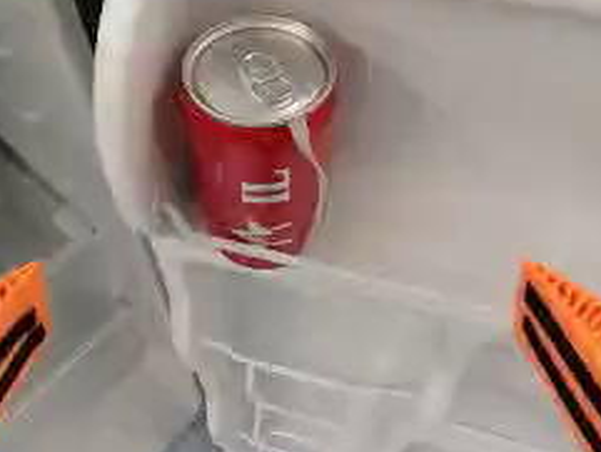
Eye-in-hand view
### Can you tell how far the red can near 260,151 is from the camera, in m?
0.202 meters

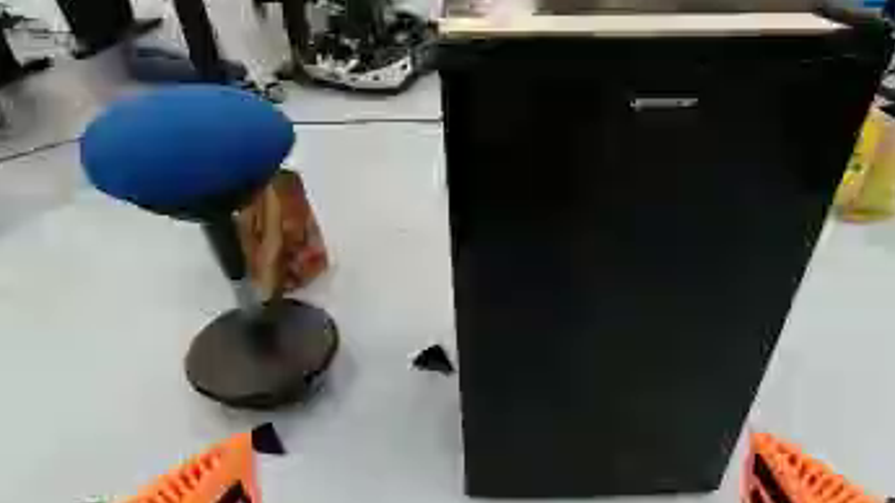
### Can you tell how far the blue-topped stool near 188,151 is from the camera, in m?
0.924 meters

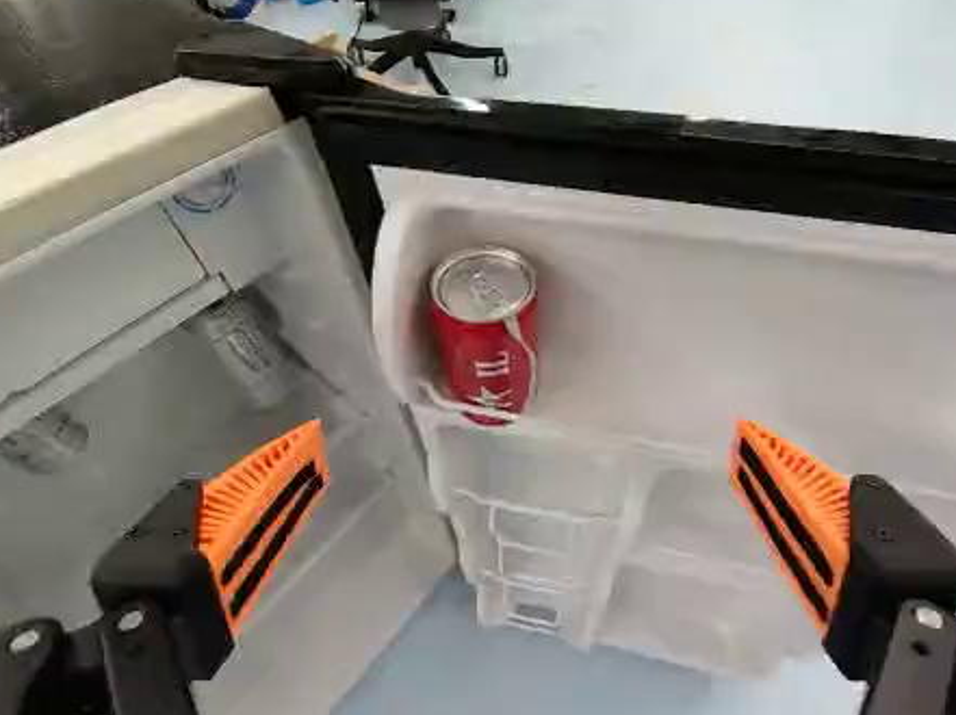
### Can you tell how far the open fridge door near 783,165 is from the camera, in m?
0.219 meters

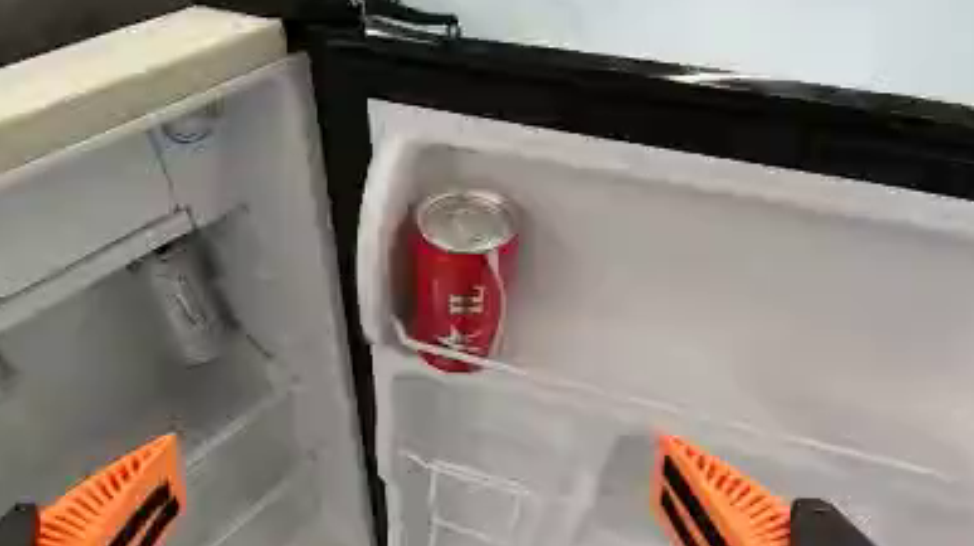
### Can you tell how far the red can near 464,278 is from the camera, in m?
0.310 meters

